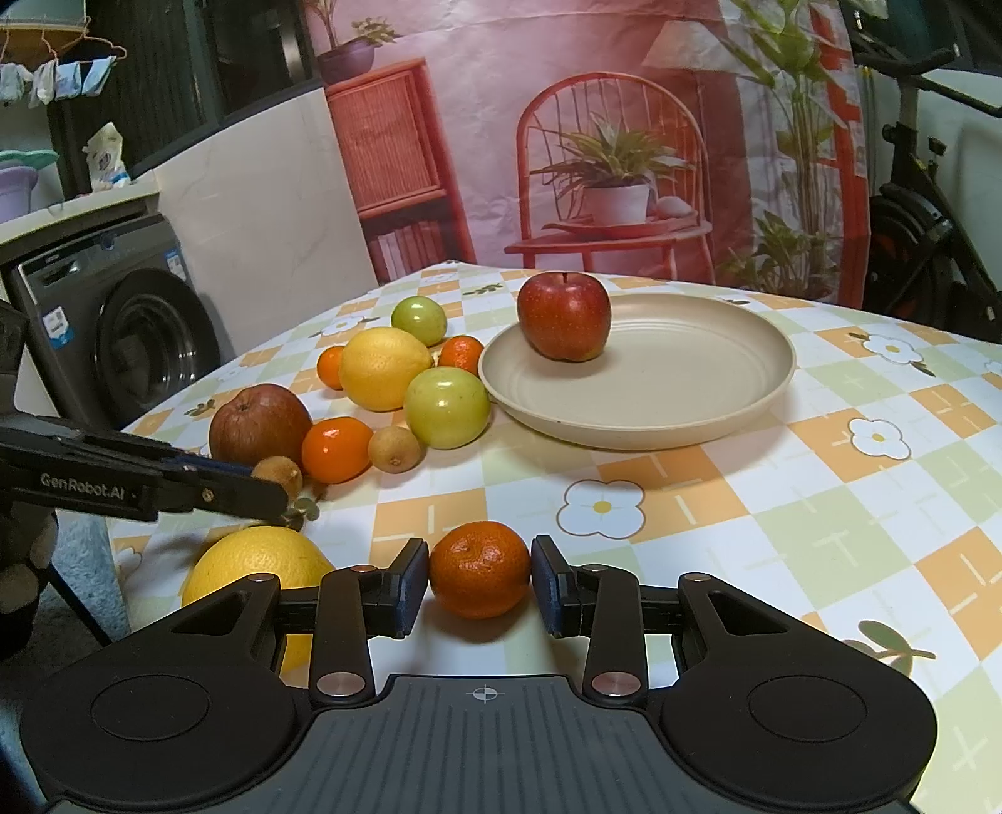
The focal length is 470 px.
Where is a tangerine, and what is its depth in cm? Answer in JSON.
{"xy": [478, 569], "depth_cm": 13.6}
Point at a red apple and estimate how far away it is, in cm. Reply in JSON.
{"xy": [565, 312], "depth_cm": 28.2}
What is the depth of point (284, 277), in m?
1.210
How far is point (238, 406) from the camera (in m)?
0.246
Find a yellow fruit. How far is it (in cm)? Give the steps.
Pixel: (381, 360)
Edge pixels: (355, 402), (405, 332)
Size in pixels = sqrt((405 - 355)^2 + (402 - 332)^2) = 86 px
Physical size: about 5.7 cm
Depth = focal length * physical size / size in pixels = 470 * 5.7 / 86 = 31.2 cm
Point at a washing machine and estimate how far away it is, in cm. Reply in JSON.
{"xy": [126, 329], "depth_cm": 98.5}
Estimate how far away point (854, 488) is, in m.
0.163
